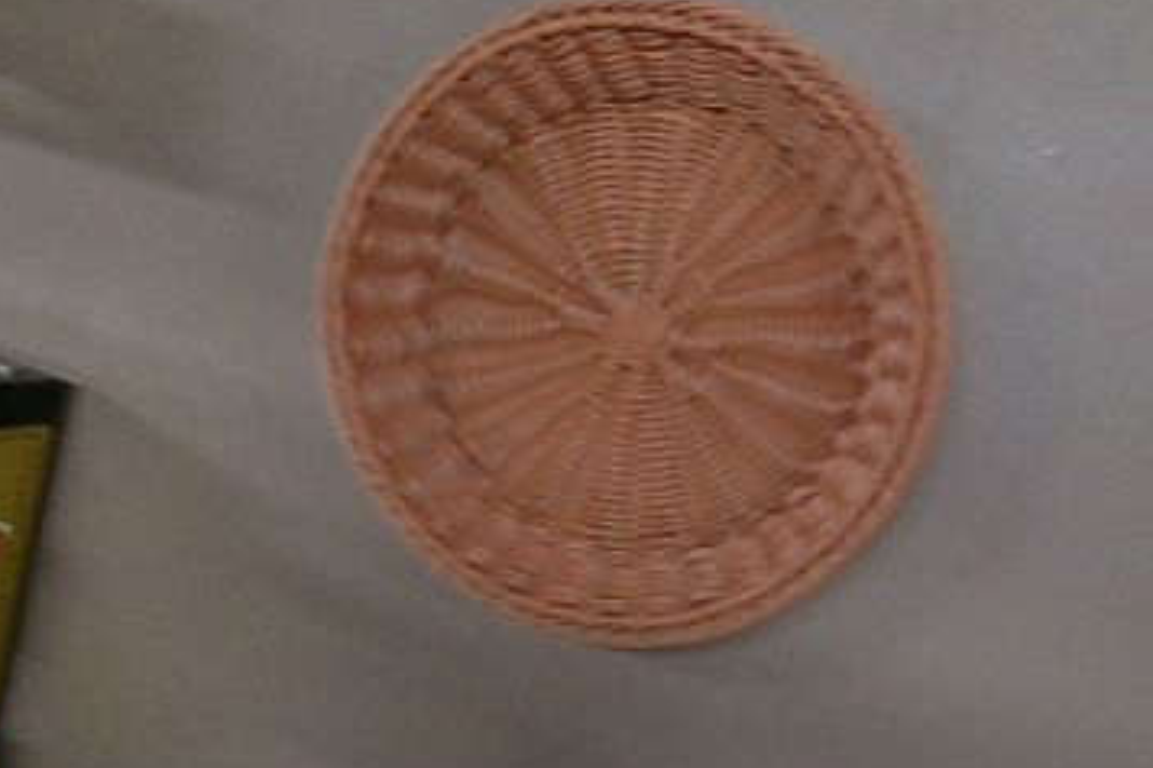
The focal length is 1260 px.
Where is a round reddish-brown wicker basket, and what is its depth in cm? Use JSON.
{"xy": [636, 296], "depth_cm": 61.0}
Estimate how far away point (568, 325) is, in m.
0.617
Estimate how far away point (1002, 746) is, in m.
0.643
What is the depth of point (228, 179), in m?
0.632
